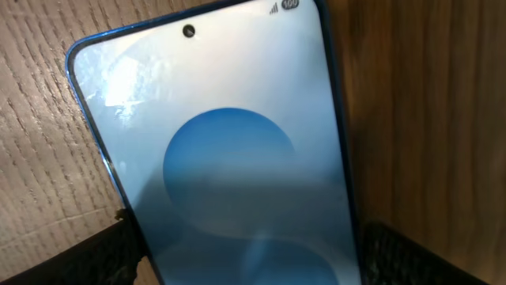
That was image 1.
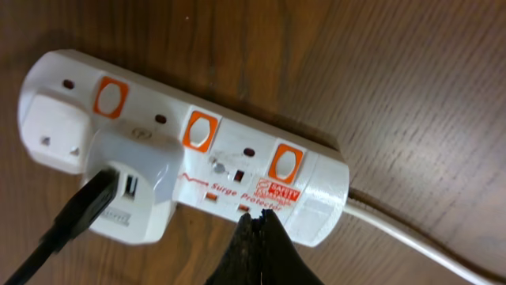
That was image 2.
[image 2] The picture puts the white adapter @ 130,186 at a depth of 0.127 meters.
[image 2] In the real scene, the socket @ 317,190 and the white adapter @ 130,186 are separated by 0.105 meters, point to point.
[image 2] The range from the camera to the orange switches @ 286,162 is 0.154 meters.
